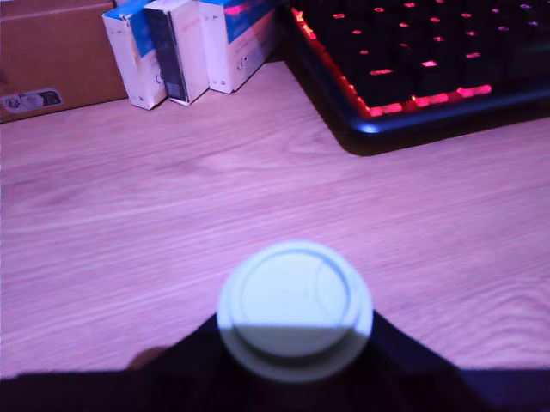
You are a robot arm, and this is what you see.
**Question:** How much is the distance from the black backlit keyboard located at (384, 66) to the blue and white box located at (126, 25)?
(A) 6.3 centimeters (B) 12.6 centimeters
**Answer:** (B)

